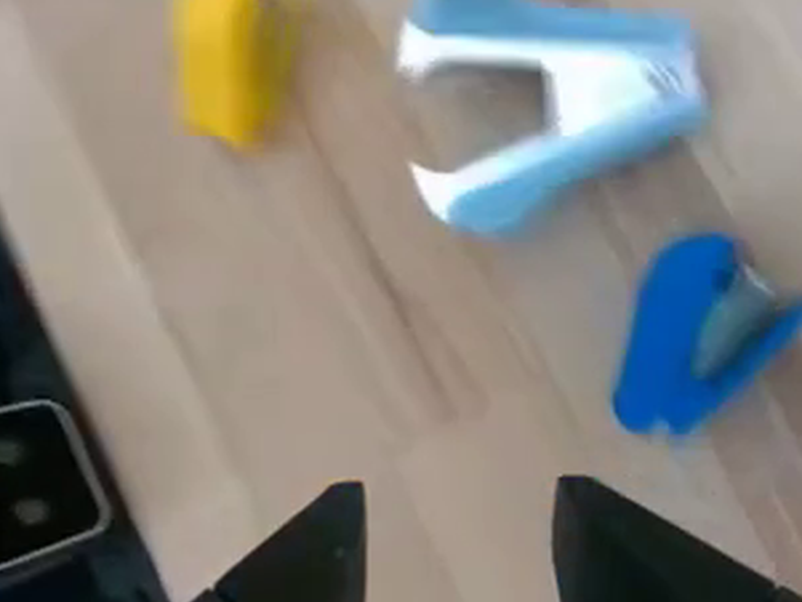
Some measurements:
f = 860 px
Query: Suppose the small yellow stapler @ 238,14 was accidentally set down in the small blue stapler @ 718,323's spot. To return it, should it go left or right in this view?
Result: left
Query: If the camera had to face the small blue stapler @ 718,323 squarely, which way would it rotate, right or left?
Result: right
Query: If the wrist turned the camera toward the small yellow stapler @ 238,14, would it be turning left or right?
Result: left
